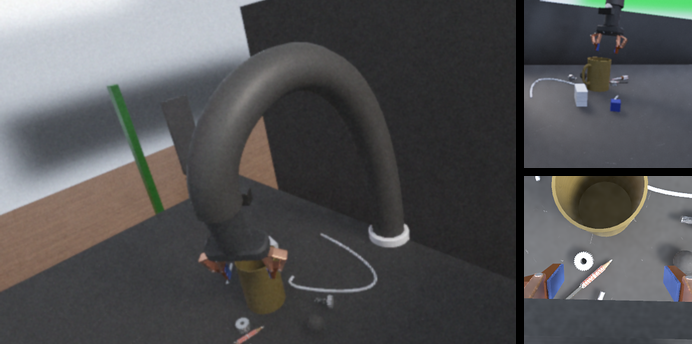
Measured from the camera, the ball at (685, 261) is 9.1 in away.
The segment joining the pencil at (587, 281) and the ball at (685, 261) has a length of 5.5 in.
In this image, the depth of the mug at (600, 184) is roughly 9.8 in.
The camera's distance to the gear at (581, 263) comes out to 10.0 in.
